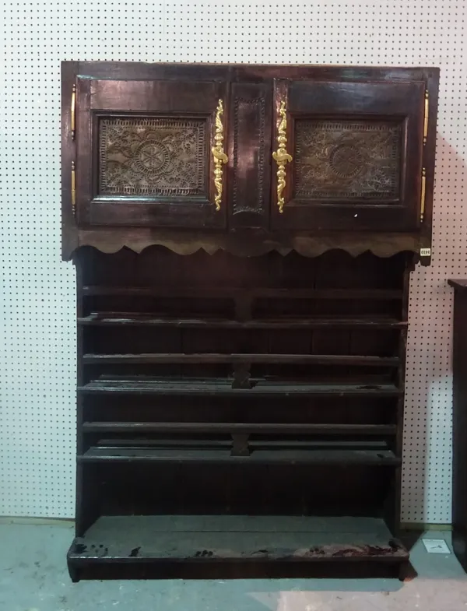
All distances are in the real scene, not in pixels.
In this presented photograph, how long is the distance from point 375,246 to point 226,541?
118 centimetres

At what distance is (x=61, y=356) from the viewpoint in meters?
2.18

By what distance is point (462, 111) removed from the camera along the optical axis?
206 cm

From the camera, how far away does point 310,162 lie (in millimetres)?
1763

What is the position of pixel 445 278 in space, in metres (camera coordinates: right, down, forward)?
(0.82, -0.11, 2.15)

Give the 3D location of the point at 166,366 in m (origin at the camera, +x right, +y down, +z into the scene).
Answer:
(-0.26, 0.23, 2.14)

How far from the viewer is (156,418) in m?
2.16

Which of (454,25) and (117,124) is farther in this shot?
(454,25)

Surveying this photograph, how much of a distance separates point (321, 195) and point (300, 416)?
88 cm

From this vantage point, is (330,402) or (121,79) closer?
(121,79)

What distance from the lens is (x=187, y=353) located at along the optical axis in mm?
2074

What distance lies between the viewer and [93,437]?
2090mm

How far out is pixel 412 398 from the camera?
7.23 ft

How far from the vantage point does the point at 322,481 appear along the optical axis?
86.7 inches

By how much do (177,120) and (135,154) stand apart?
6.7 inches

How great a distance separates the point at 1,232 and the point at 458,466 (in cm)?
197

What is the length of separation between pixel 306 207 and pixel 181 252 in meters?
0.42

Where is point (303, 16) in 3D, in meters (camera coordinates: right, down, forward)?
(0.25, -1.06, 2.03)

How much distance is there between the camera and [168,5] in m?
2.02

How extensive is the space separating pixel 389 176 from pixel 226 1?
0.91m
